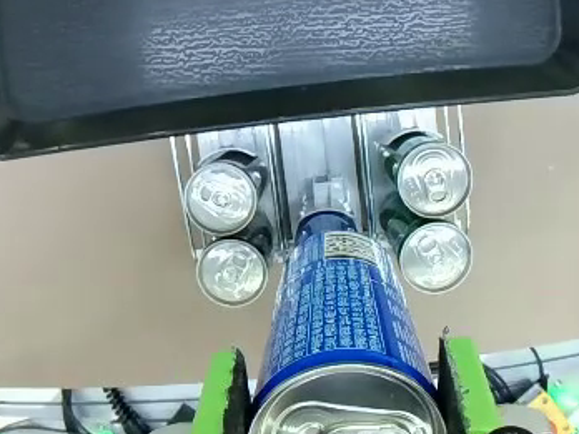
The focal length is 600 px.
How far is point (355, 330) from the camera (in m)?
0.159
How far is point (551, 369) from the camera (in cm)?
73.3
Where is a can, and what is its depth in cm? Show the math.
Location: (428, 172)
Endpoints: (398, 188), (460, 153)
Apparent span = sqrt((460 - 398)^2 + (188 - 153)^2) = 71 px
Real span ≈ 4.9 cm
Distance = focal length * real span / apparent span = 600 * 4.9 / 71 = 41.4 cm
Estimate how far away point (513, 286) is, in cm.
56.0
